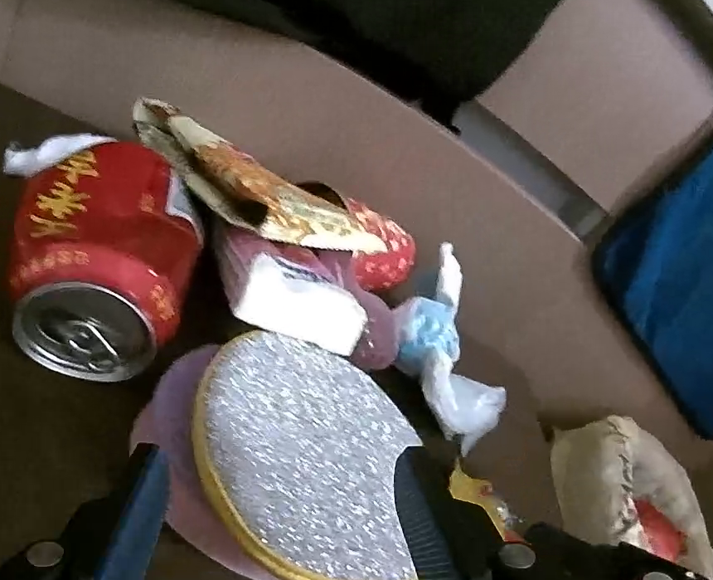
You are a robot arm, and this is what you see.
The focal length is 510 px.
(1) Given the spot at pixel <373, 230> and the spot at pixel <152, 463>, return the one farther from the camera.
Solution: spot at pixel <373, 230>
(2) between the spot at pixel <439, 55> and the spot at pixel <125, 341> which is further from camera
Solution: spot at pixel <439, 55>
(3) From where this photo was taken, how far away is the spot at pixel <653, 8>? Report lengths in cm. A rough figure will do. Digits only.
Solution: 25
